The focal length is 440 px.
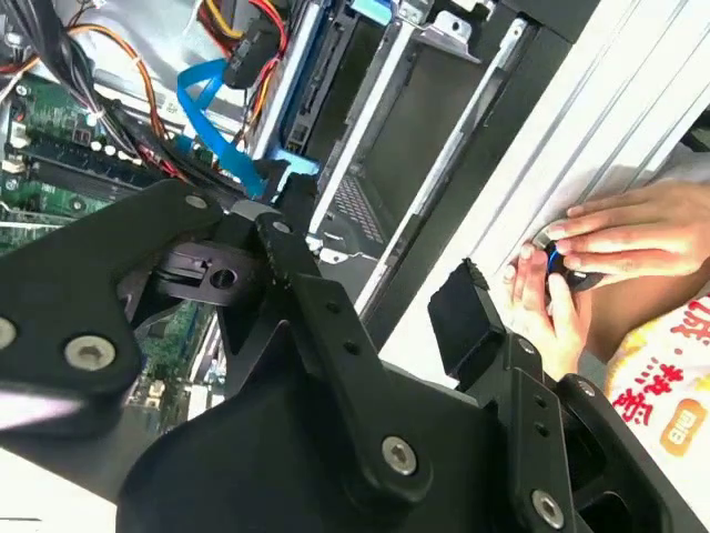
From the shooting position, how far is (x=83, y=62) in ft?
0.76

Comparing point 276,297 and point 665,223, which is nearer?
point 276,297

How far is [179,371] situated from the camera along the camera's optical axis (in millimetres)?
417

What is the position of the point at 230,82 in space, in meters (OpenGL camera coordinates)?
(-0.043, 0.064, -0.154)

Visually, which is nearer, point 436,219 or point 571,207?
point 436,219

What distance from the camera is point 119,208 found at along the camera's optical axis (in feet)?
0.28

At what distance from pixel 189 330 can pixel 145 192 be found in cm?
34.6

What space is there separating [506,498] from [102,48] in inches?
13.59

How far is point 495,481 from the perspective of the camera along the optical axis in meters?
0.07

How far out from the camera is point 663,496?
8.5cm

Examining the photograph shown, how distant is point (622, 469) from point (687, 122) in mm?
457

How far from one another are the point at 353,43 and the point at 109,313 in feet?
0.54

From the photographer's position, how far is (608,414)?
0.10m

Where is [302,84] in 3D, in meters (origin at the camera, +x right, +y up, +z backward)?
(-0.023, 0.081, -0.199)

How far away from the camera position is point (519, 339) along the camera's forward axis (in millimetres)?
119

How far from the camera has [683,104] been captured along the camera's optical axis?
0.41m

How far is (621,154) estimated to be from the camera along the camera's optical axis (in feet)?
1.40

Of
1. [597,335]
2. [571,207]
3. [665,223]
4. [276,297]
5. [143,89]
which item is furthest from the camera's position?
[597,335]

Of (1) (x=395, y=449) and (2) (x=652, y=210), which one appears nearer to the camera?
(1) (x=395, y=449)

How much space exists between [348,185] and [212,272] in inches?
9.68

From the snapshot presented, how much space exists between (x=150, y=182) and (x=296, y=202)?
23.9 centimetres

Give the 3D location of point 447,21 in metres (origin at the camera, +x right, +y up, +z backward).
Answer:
(0.040, 0.103, -0.185)

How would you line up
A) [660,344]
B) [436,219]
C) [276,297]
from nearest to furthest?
[276,297], [436,219], [660,344]
